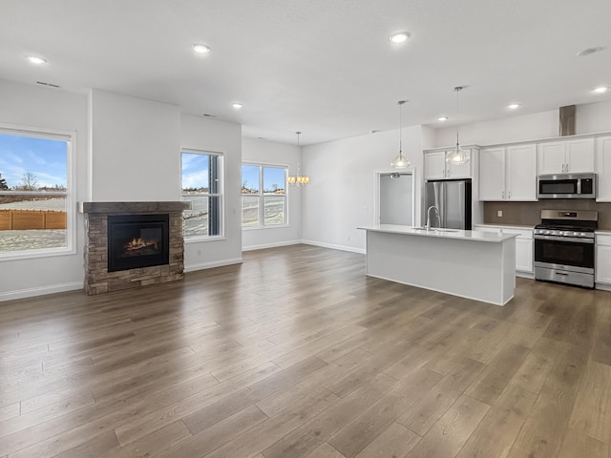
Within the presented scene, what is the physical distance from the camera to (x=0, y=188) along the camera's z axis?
4.77 m

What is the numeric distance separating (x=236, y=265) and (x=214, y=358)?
423cm

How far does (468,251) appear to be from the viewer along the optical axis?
4.75 meters

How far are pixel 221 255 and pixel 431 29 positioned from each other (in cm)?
557

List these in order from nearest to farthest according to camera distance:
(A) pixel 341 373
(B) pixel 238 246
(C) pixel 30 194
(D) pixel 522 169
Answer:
(A) pixel 341 373
(C) pixel 30 194
(D) pixel 522 169
(B) pixel 238 246

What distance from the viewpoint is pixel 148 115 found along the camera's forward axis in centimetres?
554

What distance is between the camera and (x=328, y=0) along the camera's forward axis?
108 inches

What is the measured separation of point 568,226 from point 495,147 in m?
1.94

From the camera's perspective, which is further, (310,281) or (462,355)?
(310,281)

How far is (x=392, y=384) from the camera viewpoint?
2580 millimetres

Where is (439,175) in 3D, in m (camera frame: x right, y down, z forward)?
(2.90, -1.17, 7.10)

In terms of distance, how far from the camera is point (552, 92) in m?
5.02

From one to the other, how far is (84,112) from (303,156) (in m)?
6.10

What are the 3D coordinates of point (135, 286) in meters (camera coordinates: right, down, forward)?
(-2.83, 0.96, 5.46)

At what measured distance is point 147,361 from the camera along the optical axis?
2943 millimetres

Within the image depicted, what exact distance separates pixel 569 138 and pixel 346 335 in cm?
533

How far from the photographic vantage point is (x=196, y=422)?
214 centimetres

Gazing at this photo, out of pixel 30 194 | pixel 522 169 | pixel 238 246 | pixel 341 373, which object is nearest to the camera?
pixel 341 373

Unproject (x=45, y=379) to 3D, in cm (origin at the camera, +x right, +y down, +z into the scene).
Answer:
(-209, 121, 264)

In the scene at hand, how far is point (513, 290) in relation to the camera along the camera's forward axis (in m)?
4.82

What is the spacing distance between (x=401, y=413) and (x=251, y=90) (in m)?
4.62

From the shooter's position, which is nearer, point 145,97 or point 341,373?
point 341,373

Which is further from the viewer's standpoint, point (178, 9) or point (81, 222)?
point (81, 222)
